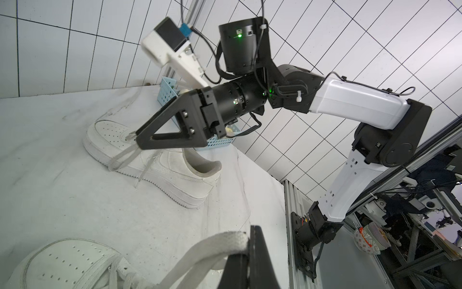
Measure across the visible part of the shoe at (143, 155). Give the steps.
True span ~ 26.3 cm
Opposite edges: (88, 129), (211, 188)
Span in the image = sqrt((211 - 88)**2 + (188 - 129)**2) = 136 px
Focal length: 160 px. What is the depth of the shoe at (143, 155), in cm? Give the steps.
Depth = focal length * true span / span in the image = 160 * 26.3 / 136 = 30.9 cm
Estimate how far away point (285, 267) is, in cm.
42.8
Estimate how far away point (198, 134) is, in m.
0.187
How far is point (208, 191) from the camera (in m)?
0.362
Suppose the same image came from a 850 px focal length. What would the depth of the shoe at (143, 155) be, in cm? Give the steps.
Depth = focal length * true span / span in the image = 850 * 26.3 / 136 = 164.4 cm
